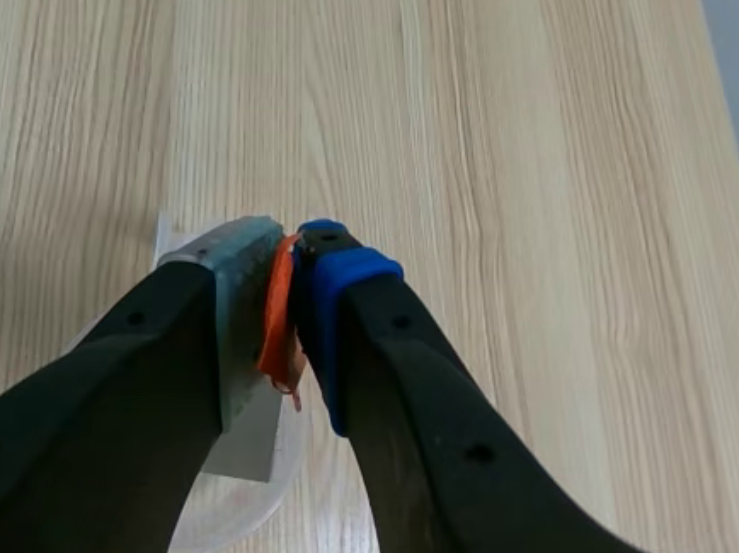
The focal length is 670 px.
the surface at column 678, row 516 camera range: 39.8 cm
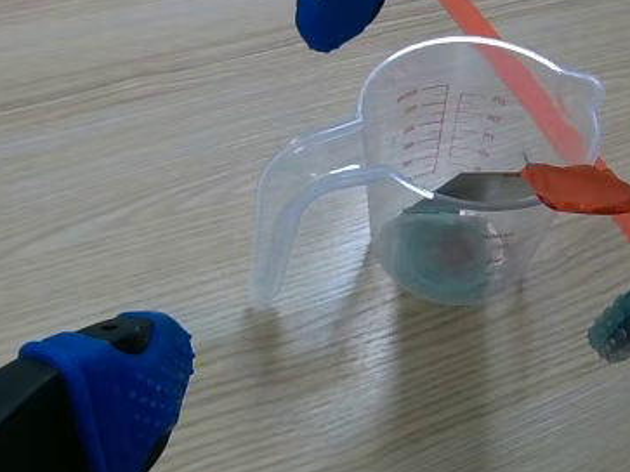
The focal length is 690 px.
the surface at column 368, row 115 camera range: 26.9 cm
